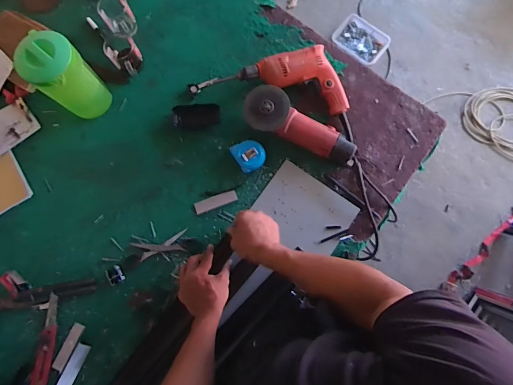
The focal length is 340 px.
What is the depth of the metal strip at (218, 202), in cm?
76.0
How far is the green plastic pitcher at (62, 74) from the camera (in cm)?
70.9
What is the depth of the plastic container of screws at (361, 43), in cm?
153.4
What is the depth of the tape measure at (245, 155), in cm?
76.2
